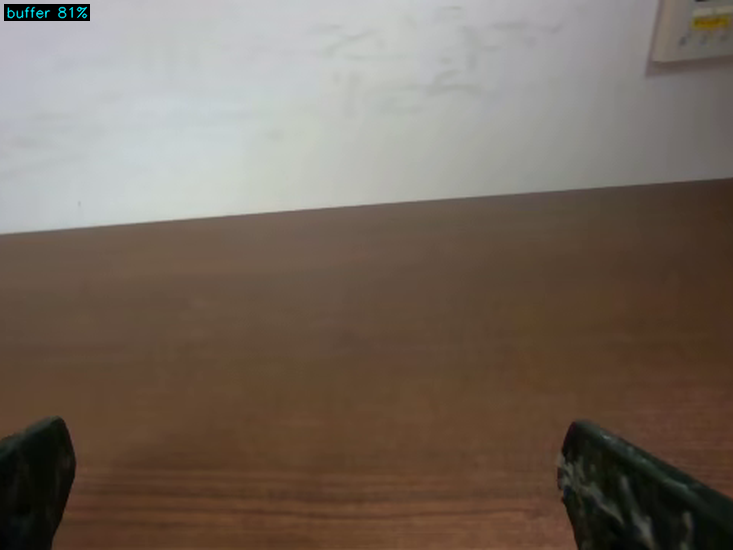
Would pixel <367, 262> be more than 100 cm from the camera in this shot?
no
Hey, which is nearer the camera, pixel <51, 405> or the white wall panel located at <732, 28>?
pixel <51, 405>
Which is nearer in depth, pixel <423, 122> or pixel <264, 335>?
pixel <264, 335>
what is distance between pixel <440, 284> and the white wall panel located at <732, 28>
42.4 cm
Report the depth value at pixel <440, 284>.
46.8 cm
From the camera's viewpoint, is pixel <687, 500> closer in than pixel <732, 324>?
yes
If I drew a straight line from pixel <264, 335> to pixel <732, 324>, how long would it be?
36.0 cm
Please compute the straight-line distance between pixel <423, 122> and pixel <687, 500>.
55.8 cm
